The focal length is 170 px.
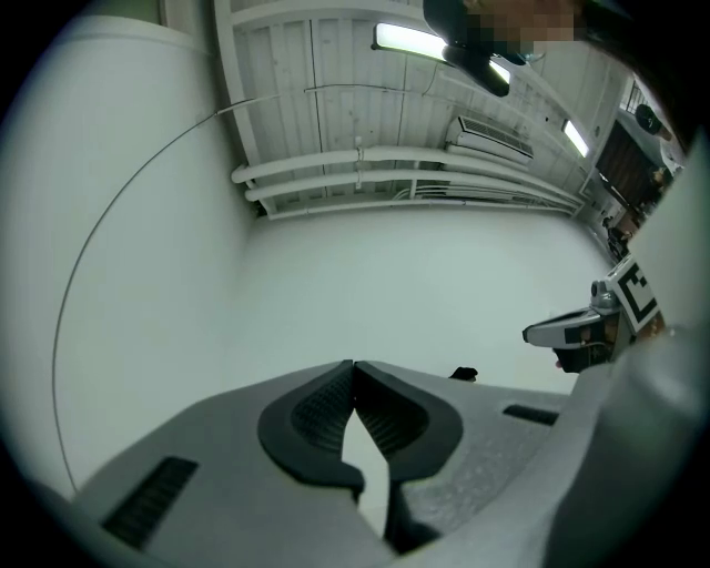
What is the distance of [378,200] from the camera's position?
157.0 cm

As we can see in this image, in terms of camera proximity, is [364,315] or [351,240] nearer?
[364,315]

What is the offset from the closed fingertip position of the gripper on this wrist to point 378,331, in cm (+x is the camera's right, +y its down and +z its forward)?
(13.2, 21.2, 74.8)

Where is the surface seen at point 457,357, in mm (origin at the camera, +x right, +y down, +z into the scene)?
(552, 404, 748)

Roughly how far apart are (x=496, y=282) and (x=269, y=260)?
1718 millimetres

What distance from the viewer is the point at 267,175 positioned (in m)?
1.303

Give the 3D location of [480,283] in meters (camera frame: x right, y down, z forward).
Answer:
(0.917, 0.017, 1.023)

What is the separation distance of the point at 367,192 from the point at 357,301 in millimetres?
1411

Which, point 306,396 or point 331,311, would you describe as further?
point 331,311

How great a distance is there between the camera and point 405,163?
1.454 metres

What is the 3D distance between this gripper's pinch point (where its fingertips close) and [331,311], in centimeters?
83.9

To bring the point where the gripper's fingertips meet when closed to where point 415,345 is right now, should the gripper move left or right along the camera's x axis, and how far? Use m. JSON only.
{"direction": "right", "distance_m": 0.318}

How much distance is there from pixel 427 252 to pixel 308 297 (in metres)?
0.920

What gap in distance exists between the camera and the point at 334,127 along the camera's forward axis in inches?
45.33

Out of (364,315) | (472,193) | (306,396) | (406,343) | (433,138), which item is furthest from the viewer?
(472,193)

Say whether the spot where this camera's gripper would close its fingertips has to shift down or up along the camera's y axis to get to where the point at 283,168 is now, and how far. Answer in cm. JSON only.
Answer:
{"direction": "up", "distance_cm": 87.7}

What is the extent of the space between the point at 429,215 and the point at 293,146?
4.749ft

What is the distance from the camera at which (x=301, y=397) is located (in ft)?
0.219

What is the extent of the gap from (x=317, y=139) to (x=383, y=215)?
0.933 m

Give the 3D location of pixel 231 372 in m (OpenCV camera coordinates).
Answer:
(-0.645, 0.487, 0.710)

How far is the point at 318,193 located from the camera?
168.7cm

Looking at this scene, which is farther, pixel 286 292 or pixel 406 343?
pixel 286 292

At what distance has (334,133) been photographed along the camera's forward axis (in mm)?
1201

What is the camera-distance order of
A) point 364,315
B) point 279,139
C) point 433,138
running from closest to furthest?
point 364,315
point 279,139
point 433,138

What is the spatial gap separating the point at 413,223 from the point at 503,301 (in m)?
0.968

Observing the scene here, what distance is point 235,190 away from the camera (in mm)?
1090

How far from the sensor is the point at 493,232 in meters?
1.394
